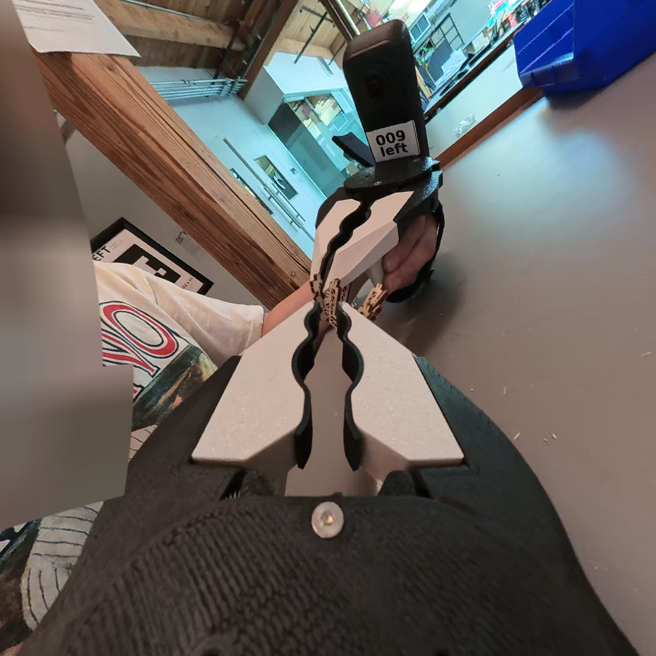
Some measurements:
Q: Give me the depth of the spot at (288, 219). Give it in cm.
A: ~446.1 centimetres
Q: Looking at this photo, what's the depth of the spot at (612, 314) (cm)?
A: ~13.6 centimetres
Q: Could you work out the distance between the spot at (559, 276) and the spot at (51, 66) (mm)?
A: ~1111 millimetres
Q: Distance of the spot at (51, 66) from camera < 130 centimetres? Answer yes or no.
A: yes
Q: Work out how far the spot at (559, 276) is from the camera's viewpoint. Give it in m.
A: ~0.174 metres
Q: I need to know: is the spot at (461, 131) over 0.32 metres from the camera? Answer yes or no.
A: yes
